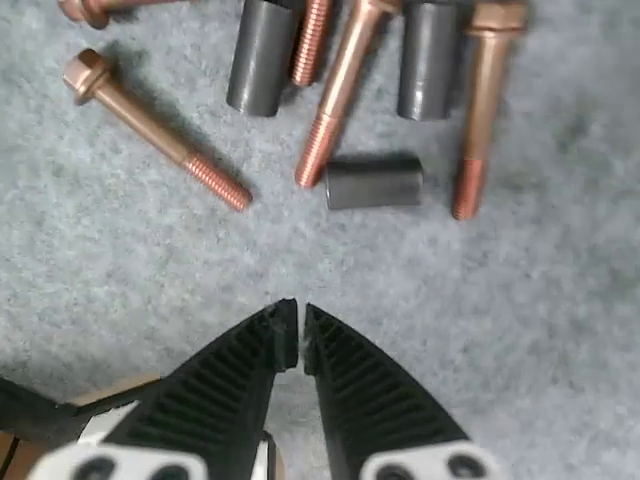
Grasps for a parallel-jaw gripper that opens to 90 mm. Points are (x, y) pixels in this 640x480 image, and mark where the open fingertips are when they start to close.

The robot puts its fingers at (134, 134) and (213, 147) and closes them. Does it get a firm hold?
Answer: No

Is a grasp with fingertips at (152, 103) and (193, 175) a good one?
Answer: No

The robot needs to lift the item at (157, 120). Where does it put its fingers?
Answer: [[143, 164], [200, 109]]

